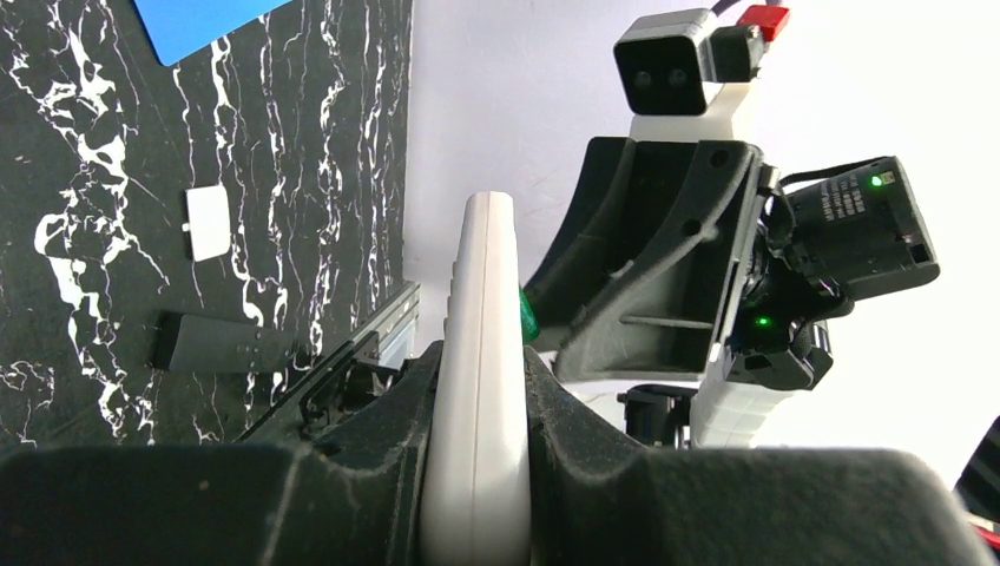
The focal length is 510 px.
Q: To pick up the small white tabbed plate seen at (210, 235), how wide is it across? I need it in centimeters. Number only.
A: 3.0
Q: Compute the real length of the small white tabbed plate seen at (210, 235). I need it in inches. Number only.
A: 1.9
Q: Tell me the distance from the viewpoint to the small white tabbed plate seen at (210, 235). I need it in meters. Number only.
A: 0.354
